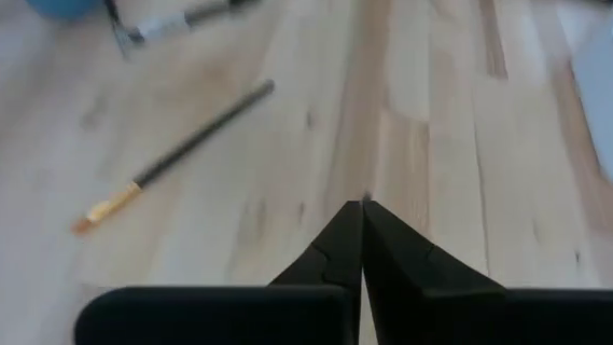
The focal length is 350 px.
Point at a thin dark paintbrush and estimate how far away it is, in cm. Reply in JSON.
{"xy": [107, 207], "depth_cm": 22.1}
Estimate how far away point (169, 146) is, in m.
0.25
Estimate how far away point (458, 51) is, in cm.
36.8
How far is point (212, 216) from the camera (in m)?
0.23
